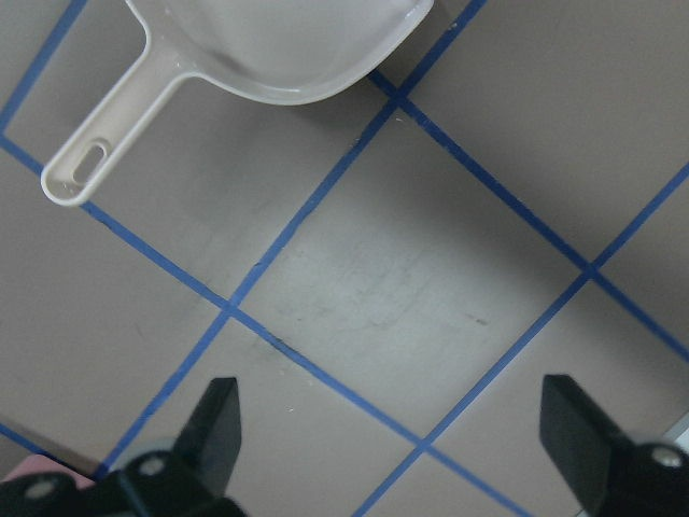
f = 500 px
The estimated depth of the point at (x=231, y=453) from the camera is 13 centimetres.
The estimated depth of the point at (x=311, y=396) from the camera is 49 centimetres.
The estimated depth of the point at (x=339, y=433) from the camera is 50 centimetres.
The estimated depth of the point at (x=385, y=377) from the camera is 49 centimetres.
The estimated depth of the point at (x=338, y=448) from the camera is 50 centimetres.
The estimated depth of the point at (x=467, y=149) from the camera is 43 centimetres.
